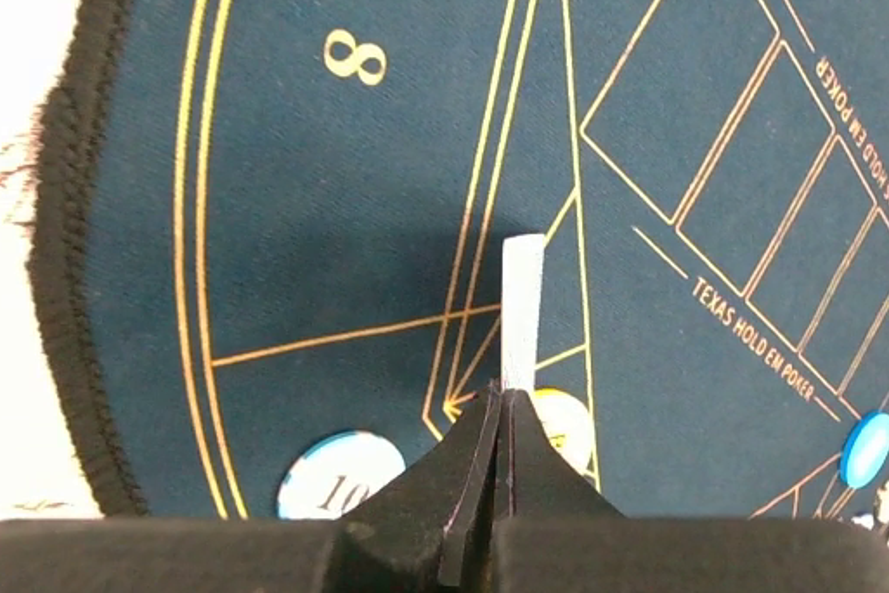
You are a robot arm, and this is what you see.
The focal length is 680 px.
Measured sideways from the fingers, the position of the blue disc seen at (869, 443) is 21.4 centimeters to the right.
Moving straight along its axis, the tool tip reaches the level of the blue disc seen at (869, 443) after 12.7 centimeters.
